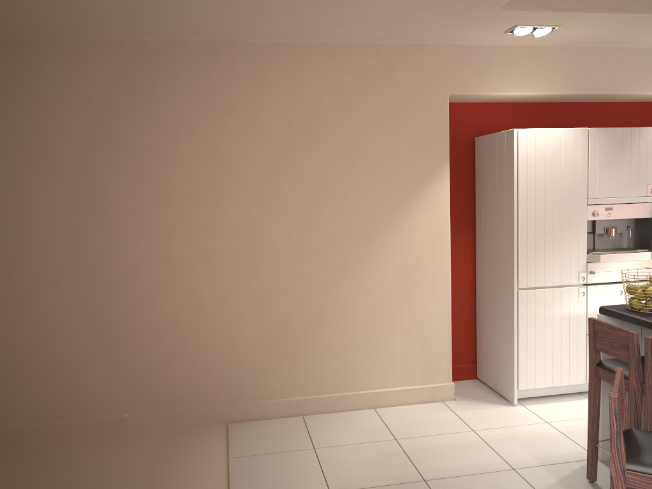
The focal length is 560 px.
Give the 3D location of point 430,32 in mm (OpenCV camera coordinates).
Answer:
(799, -1590, 4307)

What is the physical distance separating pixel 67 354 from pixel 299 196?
2147 millimetres

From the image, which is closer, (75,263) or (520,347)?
(75,263)

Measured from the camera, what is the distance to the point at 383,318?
4.72 m

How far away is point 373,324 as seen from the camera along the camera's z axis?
471cm

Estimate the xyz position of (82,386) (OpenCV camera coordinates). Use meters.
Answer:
(-1.87, 1.11, 4.33)

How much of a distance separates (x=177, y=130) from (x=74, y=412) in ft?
7.56

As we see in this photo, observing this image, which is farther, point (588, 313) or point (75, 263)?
point (588, 313)

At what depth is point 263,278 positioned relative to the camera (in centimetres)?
451

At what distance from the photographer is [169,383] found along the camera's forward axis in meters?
4.45

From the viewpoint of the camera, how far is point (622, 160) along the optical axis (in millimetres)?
4660

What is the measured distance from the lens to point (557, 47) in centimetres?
480

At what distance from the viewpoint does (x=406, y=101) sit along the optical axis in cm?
460

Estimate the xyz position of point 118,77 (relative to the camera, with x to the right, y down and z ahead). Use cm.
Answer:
(-154, -122, 419)

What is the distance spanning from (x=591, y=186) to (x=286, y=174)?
8.18ft

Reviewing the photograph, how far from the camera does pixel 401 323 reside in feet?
15.6

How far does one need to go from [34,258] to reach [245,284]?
1.57 m

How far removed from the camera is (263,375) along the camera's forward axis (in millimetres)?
4575

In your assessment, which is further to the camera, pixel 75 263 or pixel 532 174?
pixel 532 174

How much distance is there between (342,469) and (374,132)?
2.55 meters

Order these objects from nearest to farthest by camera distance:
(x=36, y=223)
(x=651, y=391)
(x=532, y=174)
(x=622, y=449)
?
(x=622, y=449) < (x=651, y=391) < (x=36, y=223) < (x=532, y=174)

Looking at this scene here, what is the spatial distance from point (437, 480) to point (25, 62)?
159 inches

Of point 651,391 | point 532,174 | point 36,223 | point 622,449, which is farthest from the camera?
point 532,174
